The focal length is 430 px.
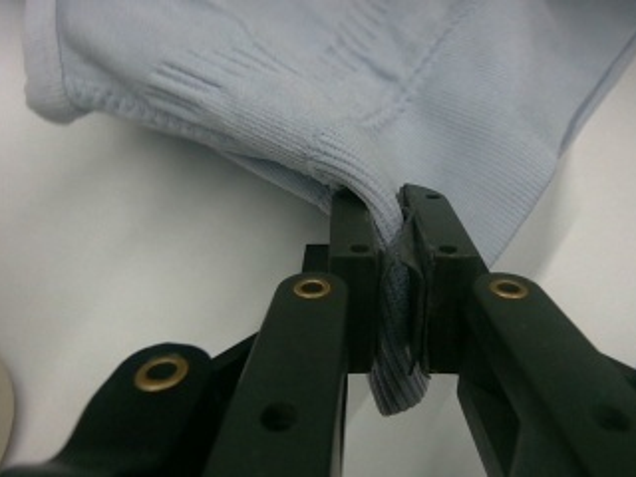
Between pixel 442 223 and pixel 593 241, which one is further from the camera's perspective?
pixel 593 241

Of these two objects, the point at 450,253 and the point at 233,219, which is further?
the point at 233,219

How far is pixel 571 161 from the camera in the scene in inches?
5.86

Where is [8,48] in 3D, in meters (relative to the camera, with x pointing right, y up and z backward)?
(-0.140, 0.087, -0.207)

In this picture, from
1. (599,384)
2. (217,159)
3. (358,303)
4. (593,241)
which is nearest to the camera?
(599,384)

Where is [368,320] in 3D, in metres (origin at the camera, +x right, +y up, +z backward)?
(0.010, -0.016, -0.082)

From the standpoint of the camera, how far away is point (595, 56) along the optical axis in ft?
0.556

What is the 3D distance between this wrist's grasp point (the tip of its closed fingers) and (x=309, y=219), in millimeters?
46

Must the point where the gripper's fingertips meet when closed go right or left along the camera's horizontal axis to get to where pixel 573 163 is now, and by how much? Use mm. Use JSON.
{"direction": "right", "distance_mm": 73}

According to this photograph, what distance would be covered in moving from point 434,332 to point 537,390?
0.029 meters

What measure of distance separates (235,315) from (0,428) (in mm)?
63

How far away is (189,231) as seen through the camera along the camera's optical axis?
0.151 meters

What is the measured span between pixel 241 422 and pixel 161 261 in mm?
105

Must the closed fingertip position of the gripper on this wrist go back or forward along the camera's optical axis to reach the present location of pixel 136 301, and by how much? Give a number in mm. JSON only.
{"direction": "forward", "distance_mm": 29}

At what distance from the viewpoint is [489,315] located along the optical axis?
0.066 metres

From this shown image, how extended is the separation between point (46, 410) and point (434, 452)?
10.8cm

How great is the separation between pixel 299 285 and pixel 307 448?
1.28 inches

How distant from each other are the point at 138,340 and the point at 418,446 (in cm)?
8.6

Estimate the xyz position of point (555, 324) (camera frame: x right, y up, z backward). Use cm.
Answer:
(3.6, -1.3, -6.3)

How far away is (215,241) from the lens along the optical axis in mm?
147

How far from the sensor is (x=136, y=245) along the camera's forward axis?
0.150m

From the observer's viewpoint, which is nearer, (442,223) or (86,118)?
(442,223)

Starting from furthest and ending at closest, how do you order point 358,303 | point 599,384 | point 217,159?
1. point 217,159
2. point 358,303
3. point 599,384

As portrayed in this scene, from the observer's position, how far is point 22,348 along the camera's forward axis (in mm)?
136

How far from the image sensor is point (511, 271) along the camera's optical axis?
127 mm

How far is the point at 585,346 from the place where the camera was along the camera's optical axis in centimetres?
5.8

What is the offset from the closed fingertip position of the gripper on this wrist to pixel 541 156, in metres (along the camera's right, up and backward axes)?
(0.052, 0.033, -0.022)
